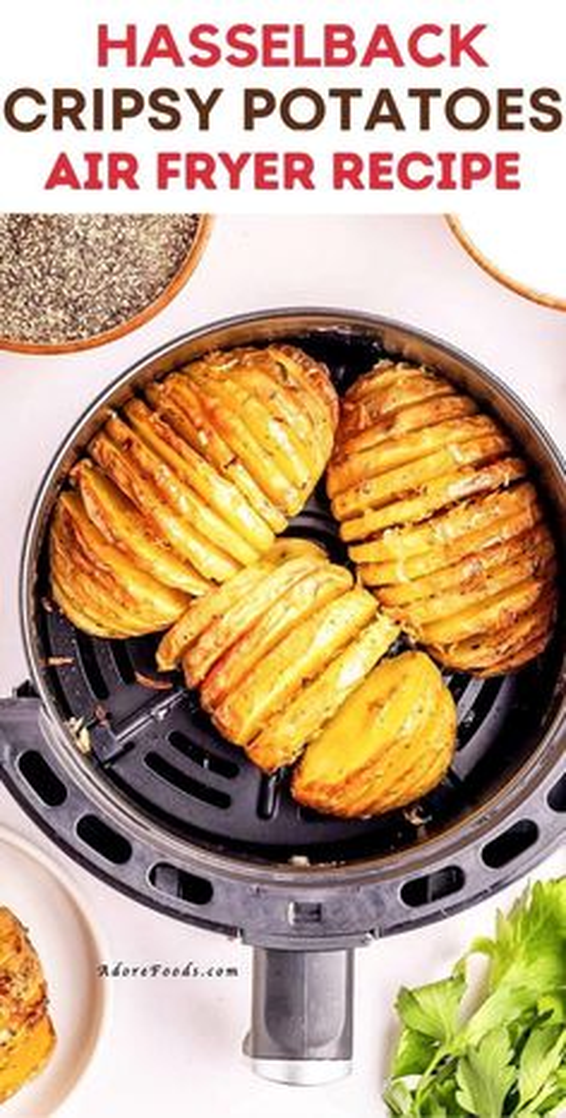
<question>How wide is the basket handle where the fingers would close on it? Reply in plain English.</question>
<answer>35 mm</answer>
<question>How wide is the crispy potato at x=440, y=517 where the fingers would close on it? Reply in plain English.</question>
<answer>69 mm</answer>
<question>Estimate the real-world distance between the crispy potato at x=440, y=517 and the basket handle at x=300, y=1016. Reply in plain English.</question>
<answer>Estimated: 182 mm.</answer>
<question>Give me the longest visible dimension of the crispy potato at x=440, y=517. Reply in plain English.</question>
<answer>I'd put the crispy potato at x=440, y=517 at 114 mm.</answer>
